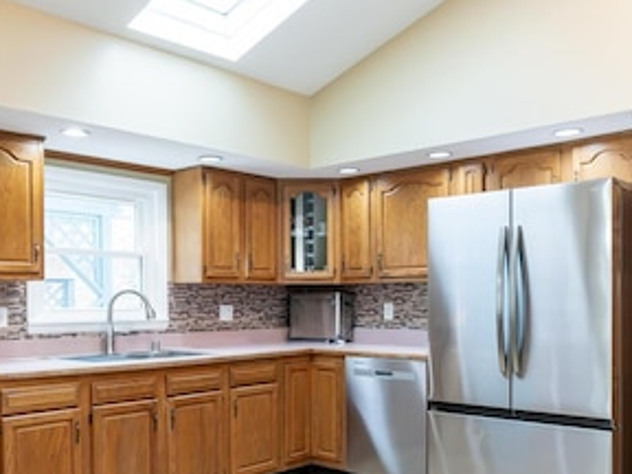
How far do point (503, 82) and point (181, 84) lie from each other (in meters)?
1.68

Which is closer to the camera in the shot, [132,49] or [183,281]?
[132,49]

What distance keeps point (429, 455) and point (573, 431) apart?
0.77 meters

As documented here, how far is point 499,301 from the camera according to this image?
333 cm

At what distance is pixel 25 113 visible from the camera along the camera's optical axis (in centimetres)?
322

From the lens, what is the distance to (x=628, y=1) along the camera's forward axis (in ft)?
10.9

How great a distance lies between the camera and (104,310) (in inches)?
168

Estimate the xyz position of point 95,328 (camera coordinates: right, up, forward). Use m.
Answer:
(-1.32, -0.55, 4.17)

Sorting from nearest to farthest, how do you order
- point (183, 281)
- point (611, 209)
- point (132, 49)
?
1. point (611, 209)
2. point (132, 49)
3. point (183, 281)

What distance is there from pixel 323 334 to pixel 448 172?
1461mm

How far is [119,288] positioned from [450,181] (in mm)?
2134

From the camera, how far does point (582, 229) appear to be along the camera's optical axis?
3.15 metres

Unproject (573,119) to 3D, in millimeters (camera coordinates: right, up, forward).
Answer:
(1208, 543, 3449)

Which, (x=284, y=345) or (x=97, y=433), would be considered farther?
(x=284, y=345)

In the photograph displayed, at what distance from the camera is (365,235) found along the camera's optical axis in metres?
4.71

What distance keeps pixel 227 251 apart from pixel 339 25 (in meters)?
1.54

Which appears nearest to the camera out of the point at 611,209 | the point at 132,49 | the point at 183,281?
the point at 611,209

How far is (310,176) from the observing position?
192 inches

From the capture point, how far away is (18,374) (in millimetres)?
3100

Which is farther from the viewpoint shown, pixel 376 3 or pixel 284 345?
pixel 284 345

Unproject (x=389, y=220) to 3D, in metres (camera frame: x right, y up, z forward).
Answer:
(0.46, 0.10, 4.59)

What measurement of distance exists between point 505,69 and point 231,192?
1866mm

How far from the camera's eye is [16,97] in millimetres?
3148
